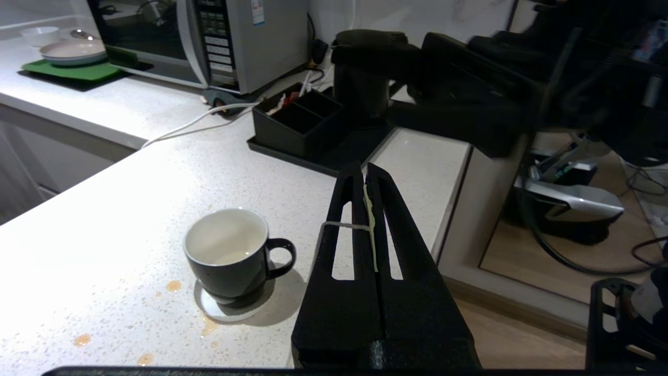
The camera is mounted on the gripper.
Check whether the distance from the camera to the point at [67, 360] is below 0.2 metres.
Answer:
No
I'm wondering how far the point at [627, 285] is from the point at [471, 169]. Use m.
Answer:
About 0.558 metres
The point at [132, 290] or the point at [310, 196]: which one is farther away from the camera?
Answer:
The point at [310, 196]
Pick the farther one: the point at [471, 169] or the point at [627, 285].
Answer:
The point at [471, 169]
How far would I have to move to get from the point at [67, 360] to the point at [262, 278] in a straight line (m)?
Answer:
About 0.220 metres
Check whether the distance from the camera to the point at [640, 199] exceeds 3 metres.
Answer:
No
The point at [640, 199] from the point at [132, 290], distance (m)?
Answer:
About 2.271 metres
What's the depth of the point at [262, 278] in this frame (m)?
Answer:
About 0.393 metres
